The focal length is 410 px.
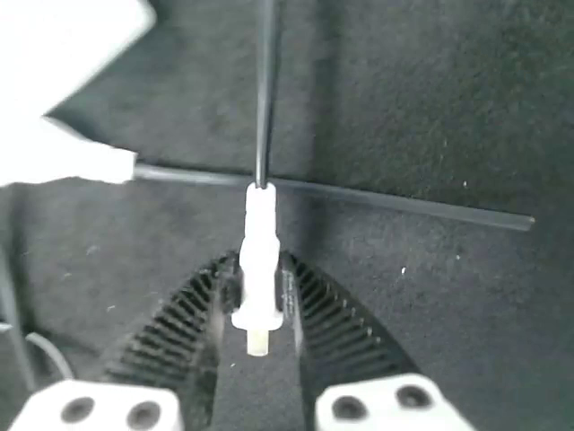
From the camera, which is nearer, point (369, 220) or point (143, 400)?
point (143, 400)

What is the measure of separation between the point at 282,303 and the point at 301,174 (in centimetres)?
4.2

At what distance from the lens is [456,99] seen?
12.2 centimetres

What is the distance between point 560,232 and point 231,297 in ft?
0.371

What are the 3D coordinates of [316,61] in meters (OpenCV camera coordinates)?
(0.010, -0.043, 0.119)

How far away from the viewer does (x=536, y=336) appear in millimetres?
159

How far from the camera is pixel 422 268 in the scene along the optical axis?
14.8 cm

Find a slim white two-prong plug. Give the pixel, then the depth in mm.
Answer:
(261, 225), 123 mm

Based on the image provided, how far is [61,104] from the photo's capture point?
0.128 meters

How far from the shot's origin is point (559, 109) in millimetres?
122

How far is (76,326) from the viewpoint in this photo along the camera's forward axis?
166 millimetres

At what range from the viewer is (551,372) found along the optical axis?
166mm

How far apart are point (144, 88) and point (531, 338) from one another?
168mm

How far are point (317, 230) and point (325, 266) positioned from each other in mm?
15

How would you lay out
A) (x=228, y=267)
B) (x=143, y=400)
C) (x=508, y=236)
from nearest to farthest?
1. (x=143, y=400)
2. (x=228, y=267)
3. (x=508, y=236)

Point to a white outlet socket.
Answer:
[54,81]

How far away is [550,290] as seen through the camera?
0.150m

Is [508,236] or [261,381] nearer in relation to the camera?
[508,236]

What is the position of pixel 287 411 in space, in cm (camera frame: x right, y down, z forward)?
(0.3, 9.0, 18.2)
